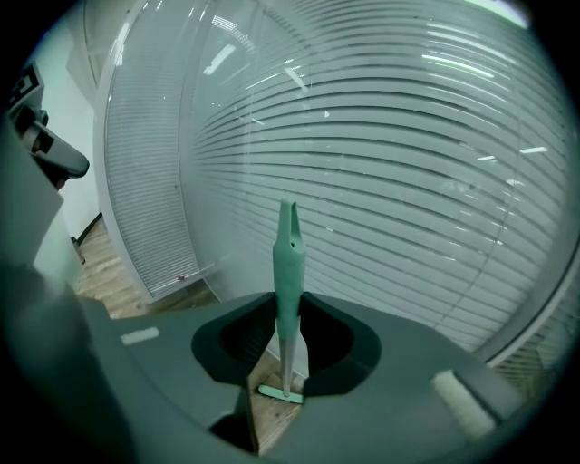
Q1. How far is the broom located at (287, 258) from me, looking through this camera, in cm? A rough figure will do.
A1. 9 centimeters

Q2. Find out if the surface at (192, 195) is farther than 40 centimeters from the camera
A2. Yep

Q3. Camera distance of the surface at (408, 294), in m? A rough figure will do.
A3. 0.15 meters

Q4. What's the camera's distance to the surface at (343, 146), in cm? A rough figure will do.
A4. 16 centimeters

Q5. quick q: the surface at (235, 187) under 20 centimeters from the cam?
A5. Nope

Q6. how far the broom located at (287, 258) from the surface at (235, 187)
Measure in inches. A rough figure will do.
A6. 12 inches

